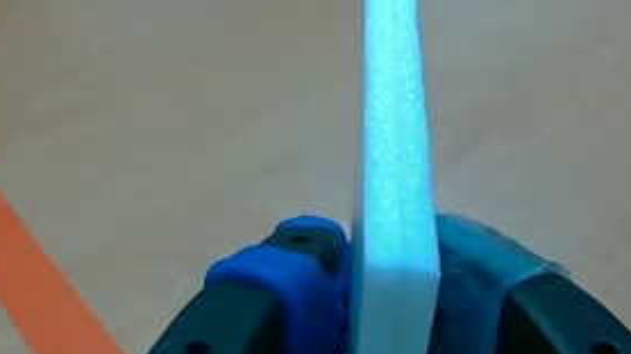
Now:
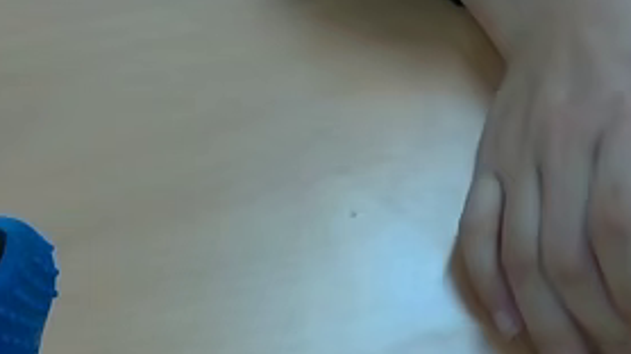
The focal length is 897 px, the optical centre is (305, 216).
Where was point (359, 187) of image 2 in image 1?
out of view
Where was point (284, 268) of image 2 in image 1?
out of view
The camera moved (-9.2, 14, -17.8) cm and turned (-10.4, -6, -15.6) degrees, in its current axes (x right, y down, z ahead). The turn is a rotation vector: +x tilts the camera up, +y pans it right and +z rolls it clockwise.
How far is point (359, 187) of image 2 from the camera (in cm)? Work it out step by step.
In image 1: out of view, so can't triangulate
Depth by eye: about 33.3 cm
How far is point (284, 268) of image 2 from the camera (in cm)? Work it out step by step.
In image 1: out of view, so can't triangulate
Depth by eye: about 31.2 cm
